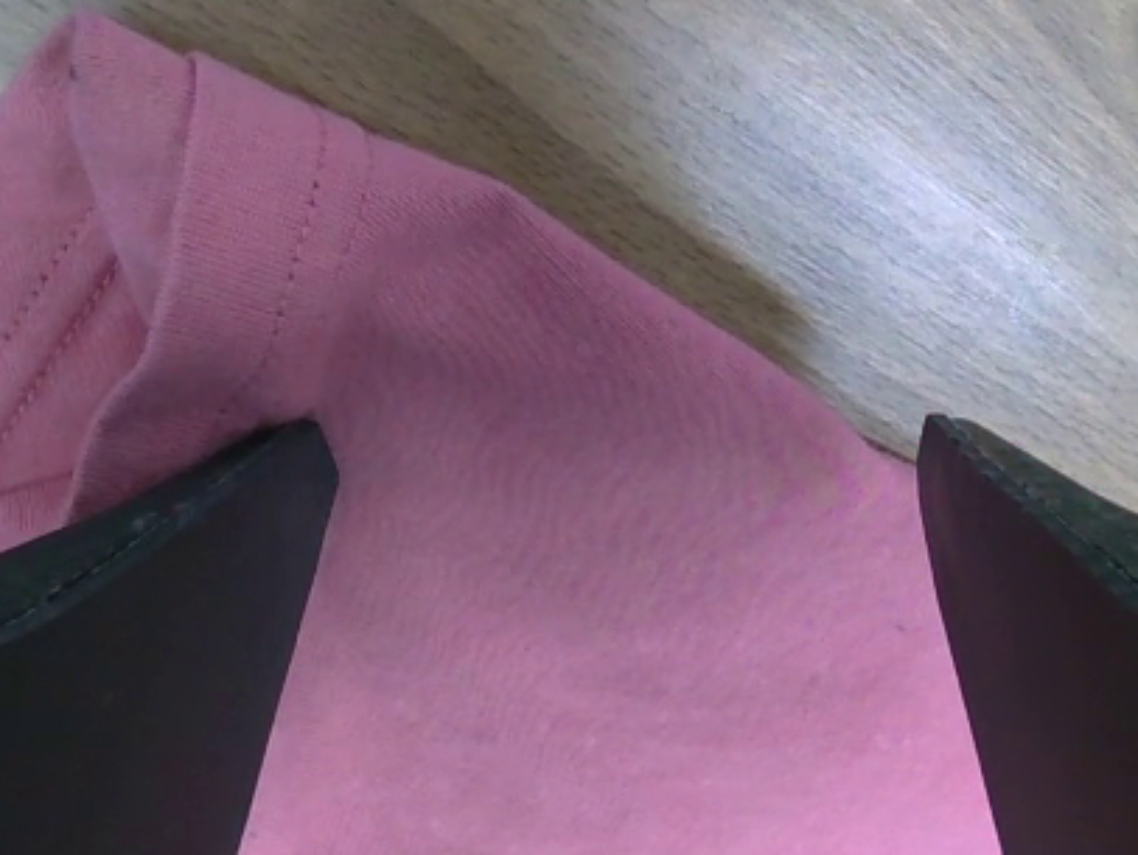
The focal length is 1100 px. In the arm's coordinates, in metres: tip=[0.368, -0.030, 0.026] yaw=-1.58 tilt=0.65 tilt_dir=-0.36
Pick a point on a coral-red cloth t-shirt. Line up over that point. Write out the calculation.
Coral-red cloth t-shirt: pixel (620, 713)
Going straight down, the gripper lands at: (610, 422)
Offset right in the image ≈ 0.002 m
Offset up in the image ≈ -0.054 m
Image right, in the arm's axes = (cos(yaw), sin(yaw)) = (cos(-1.58), sin(-1.58)) = (-0.009, -1.000)
Image up, in the arm's axes = (-sin(yaw), cos(yaw)) = (1.000, -0.009)
Move = offset right × image right + offset up × image up = 0.002 × (-0.009, -1.000) + (-0.054) × (1.000, -0.009) = (-0.054, -0.002) m
New position = tip + move = (0.368, -0.030) + (-0.054, -0.002) = (0.314, -0.032) m
Distance to move = √((-0.054)² + (-0.002)²) = 0.054 m
Lined up before the move (within 0.02 m)? 0.054 ≥ 0.02, so no
